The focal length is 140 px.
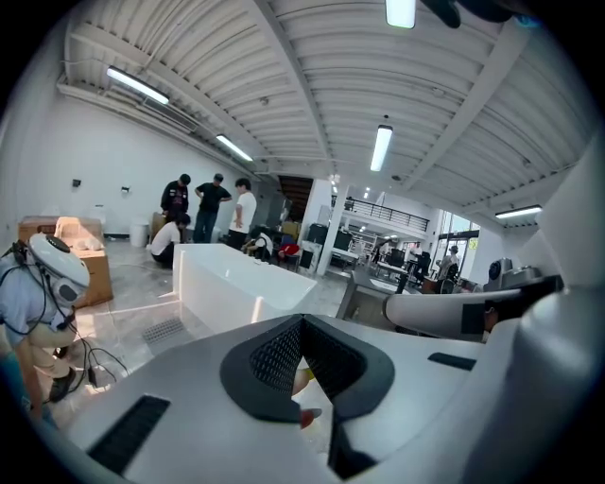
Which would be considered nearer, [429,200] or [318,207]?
[429,200]

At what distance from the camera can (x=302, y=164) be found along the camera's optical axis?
152.37 inches

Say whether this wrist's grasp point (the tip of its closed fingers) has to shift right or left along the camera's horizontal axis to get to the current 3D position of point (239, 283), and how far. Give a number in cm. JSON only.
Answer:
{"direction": "left", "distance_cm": 45.5}

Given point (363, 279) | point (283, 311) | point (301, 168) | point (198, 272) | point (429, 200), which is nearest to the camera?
point (283, 311)

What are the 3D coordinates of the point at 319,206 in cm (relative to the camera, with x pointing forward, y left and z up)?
(494.4, -67.9, 129.0)

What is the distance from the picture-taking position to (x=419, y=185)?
2747 mm

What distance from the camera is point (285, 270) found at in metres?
1.565

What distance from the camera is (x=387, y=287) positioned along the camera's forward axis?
1.247m

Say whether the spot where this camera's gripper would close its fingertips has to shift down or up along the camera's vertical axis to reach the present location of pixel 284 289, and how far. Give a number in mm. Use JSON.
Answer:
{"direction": "down", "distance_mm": 325}

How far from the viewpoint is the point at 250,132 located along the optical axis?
264.2 cm

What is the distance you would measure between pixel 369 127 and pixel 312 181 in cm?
277.7

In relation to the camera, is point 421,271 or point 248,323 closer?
point 248,323

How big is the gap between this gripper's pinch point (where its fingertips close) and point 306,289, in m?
1.169

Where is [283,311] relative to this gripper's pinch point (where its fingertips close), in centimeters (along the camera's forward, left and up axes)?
(68.4, 11.2, -35.3)

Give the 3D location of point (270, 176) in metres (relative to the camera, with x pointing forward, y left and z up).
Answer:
(4.801, 1.074, 2.395)

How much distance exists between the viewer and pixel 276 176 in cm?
464.1

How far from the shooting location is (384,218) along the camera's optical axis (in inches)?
228.68

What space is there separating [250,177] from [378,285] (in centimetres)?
532.3

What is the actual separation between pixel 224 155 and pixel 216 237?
7.997 ft

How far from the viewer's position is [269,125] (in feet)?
7.546

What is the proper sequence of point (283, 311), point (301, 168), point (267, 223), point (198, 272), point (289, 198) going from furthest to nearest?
point (289, 198) → point (267, 223) → point (301, 168) → point (198, 272) → point (283, 311)

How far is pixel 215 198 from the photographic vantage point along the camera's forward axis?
110.76 inches

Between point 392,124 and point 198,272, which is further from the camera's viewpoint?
point 392,124

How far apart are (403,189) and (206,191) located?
4589 millimetres

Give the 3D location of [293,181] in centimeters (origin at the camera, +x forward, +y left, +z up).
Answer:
(462.6, 24.7, 207.2)

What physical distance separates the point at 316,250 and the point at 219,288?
8.519ft

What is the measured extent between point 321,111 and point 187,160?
11.429 ft
